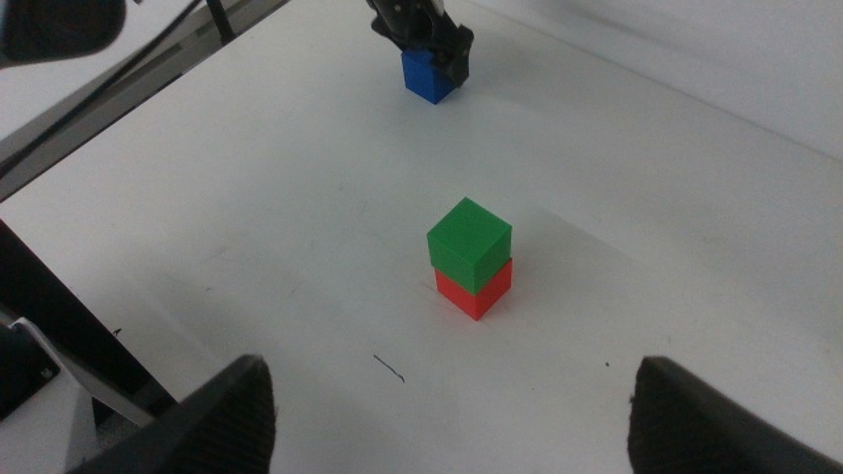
**Question:** State the lateral offset of the green cube at x=469, y=237 with respect to the gripper tips. In cm, please. Digits only. Positive means right.
**Answer:** 3.2

**Question:** If the gripper were to line up with the red cube at x=476, y=290, would it shift left or right?
**Answer:** right

**Question:** Guess how far the red cube at x=476, y=290 is from the lens. In cm, please. Digits only.
**Answer:** 49.7

**Question:** Estimate the distance from the camera to the green cube at x=469, y=237. In cm, please. Digits only.
**Answer:** 47.4

